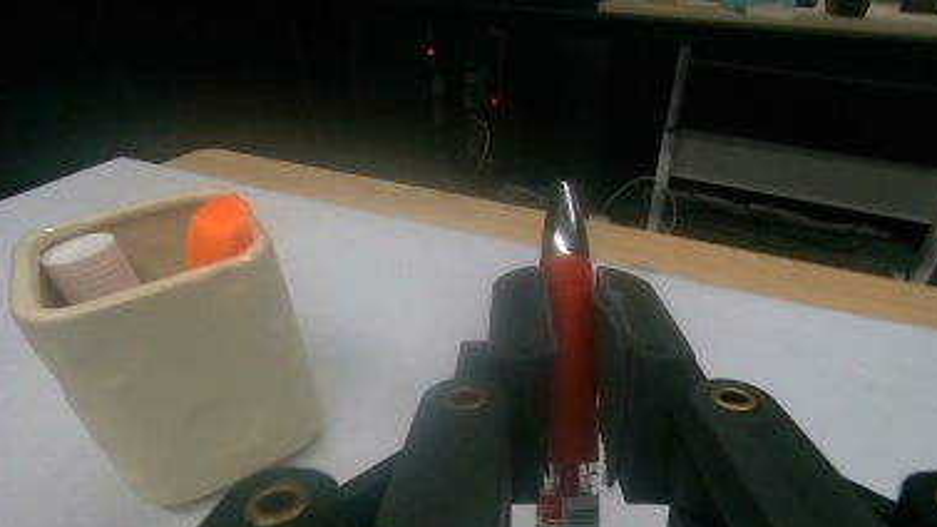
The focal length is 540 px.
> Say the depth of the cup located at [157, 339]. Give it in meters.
The cup located at [157, 339] sits about 0.186 meters away.
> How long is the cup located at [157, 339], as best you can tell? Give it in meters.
Around 0.125 meters, longest side.
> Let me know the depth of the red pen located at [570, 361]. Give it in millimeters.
Depth: 94 millimeters.
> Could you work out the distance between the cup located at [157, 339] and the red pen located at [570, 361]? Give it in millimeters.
It comes to 163 millimeters.
